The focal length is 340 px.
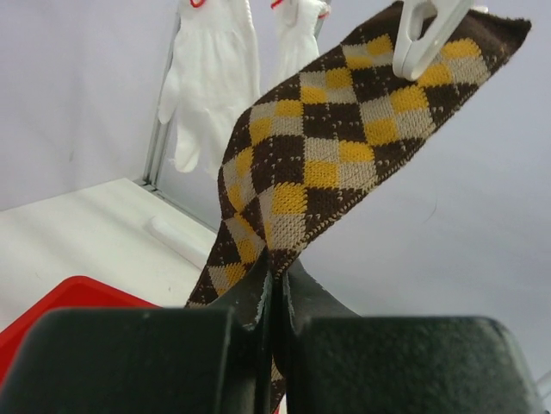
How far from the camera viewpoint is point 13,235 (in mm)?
528

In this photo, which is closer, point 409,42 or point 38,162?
point 409,42

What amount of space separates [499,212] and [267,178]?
1.918 feet

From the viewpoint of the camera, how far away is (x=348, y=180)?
0.391ft

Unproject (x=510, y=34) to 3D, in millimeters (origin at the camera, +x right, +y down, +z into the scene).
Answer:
(86, -65, 125)

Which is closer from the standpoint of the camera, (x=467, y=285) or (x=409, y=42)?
(x=409, y=42)

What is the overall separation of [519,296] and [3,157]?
2.934 ft

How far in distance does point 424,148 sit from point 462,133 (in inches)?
2.51

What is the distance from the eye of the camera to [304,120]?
13.6 centimetres

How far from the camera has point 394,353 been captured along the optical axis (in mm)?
32

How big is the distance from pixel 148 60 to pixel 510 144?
68.5cm

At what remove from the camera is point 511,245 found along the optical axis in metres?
0.579

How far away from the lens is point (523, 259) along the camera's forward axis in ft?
1.896

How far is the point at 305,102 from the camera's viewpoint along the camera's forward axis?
14.0 centimetres

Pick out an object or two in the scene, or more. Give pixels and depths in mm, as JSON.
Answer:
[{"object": "argyle sock", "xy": [327, 155], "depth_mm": 125}, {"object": "white clip", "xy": [423, 39], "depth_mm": 120}]

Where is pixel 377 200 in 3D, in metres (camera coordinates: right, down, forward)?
(0.189, -0.015, 0.658)

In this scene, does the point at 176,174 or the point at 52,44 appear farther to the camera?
the point at 176,174

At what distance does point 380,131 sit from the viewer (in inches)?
4.95
